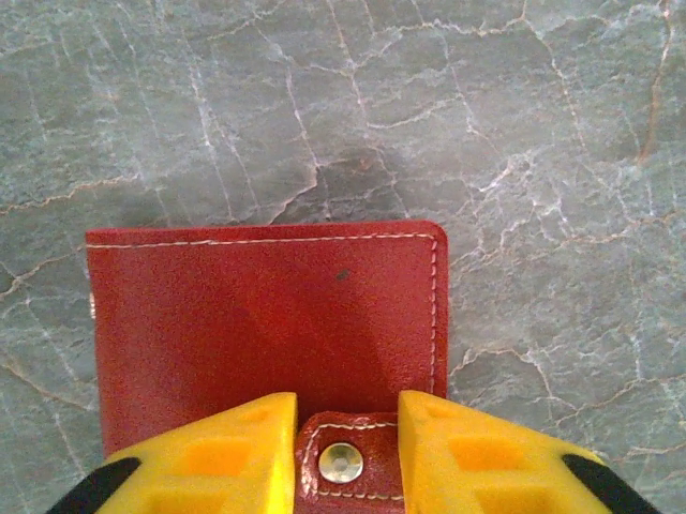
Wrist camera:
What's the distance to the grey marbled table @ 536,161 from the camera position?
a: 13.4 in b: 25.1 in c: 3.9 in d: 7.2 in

c

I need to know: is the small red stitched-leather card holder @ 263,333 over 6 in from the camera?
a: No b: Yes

a

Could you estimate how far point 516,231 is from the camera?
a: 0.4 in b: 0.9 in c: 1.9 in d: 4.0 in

d

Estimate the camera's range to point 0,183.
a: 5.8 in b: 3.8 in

b

